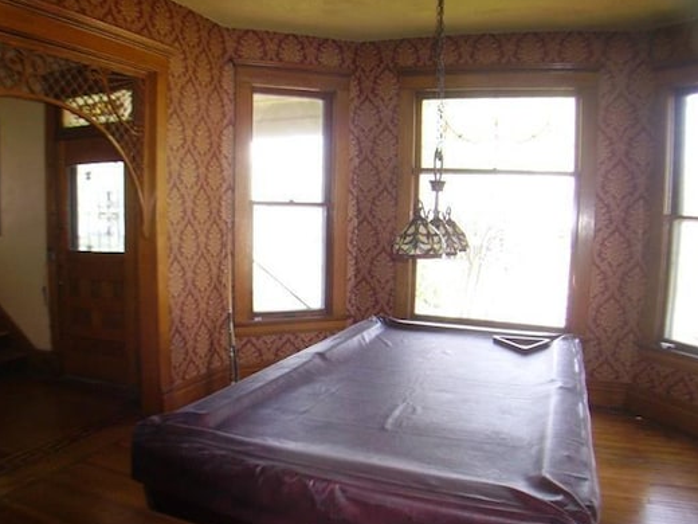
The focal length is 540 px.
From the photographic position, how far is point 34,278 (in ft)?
15.9

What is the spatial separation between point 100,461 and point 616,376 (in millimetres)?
3752

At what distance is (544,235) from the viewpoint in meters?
4.43

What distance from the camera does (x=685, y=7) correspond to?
12.0 feet

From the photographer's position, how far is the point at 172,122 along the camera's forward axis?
371 cm

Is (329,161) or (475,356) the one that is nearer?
(475,356)

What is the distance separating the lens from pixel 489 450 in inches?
62.8

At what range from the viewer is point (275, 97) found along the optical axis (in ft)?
14.6

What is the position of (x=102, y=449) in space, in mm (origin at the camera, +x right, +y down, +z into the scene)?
(-1535, 1167, 3270)

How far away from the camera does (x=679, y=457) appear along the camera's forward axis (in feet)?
11.3

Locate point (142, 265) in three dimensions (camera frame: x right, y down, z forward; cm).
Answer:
(-142, 2, 366)

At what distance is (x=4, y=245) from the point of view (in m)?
4.98

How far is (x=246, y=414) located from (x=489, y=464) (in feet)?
2.58

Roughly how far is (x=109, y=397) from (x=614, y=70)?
15.2 feet

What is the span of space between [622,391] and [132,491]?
11.8 feet

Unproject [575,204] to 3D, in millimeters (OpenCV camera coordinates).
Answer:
(1729, -435, 4296)

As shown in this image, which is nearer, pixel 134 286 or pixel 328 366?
pixel 328 366

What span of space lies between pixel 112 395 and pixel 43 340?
1.09 m

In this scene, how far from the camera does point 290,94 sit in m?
4.46

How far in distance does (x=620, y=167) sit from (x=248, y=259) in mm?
2939

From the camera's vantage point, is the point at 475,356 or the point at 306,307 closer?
the point at 475,356
